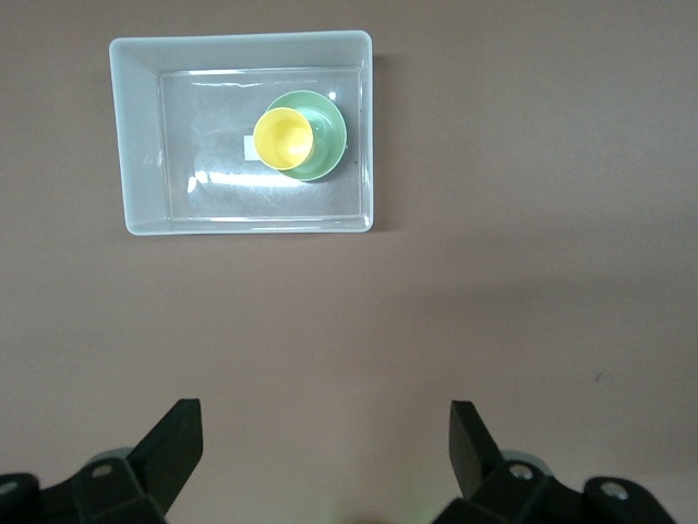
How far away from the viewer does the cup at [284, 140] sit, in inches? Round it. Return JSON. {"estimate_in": 21}
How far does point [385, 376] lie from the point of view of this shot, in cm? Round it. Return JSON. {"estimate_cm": 67}
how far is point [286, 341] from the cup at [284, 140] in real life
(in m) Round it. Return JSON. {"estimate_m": 0.31}
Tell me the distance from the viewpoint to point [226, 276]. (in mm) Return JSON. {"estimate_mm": 651}
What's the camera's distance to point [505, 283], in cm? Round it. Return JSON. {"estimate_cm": 64}
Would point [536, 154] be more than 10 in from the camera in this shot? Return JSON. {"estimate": true}
